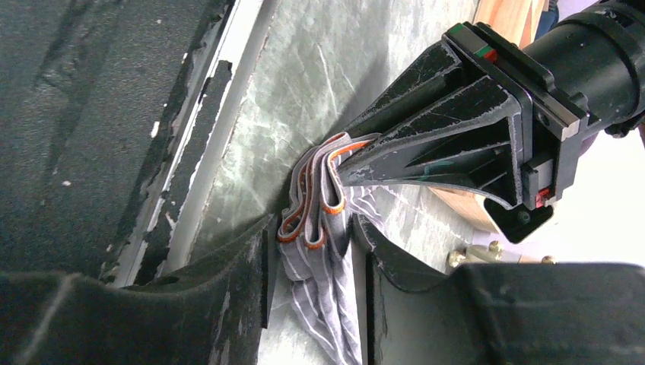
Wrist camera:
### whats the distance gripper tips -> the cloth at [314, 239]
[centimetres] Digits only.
1.1

